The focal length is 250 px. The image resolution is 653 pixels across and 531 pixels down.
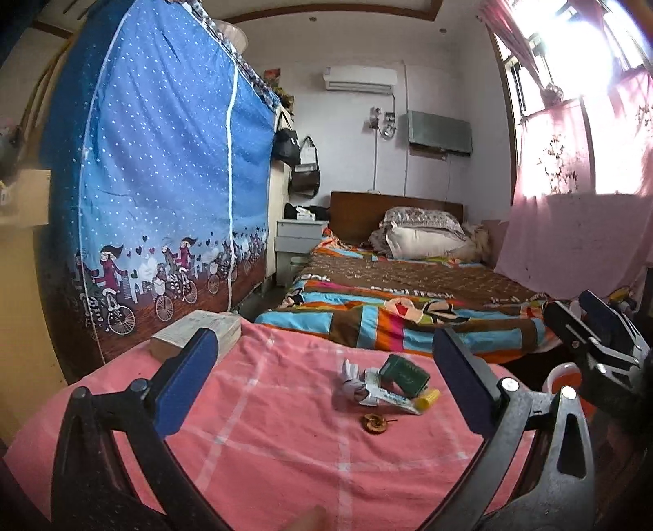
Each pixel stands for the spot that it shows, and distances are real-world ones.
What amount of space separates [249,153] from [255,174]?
15.9 centimetres

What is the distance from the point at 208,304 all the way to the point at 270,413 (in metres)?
0.93

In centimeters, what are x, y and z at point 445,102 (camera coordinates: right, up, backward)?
(139.7, 179.1, -218.0)

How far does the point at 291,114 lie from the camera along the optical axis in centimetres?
233.6

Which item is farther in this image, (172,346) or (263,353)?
(263,353)

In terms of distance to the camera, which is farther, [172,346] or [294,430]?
[172,346]

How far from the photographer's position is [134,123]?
1.605 ft

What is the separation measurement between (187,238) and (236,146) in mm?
601

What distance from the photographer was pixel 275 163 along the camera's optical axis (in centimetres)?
191.8

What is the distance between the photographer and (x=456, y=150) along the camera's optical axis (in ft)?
7.30

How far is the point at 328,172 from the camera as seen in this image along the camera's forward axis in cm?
251.0

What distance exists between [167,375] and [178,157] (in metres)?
0.89

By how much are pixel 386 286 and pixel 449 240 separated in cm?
109.9

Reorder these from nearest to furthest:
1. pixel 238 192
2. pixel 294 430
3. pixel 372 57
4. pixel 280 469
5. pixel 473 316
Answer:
pixel 280 469 < pixel 294 430 < pixel 473 316 < pixel 238 192 < pixel 372 57

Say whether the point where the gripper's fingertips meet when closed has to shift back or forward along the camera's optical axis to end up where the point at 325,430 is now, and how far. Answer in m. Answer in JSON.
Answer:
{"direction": "forward", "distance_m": 0.063}

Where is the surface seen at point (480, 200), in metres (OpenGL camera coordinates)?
(1.543, 0.583, -2.033)

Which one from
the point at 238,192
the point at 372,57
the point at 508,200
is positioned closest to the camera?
the point at 238,192

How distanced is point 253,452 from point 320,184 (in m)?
2.56

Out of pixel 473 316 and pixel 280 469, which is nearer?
pixel 280 469

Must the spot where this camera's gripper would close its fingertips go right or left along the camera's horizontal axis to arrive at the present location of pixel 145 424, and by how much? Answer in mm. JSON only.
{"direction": "left", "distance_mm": 48}

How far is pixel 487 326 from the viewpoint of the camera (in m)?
0.58

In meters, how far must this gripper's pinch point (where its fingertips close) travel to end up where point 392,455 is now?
0.15

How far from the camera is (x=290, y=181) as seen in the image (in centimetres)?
245.5

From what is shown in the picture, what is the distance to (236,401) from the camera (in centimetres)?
21.7

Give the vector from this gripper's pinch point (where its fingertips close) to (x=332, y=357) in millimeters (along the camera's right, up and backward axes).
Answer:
(14, -99, -199)

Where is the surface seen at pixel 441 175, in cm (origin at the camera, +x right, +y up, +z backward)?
(127.6, 90.7, -235.7)

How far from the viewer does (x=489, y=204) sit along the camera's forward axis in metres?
1.87
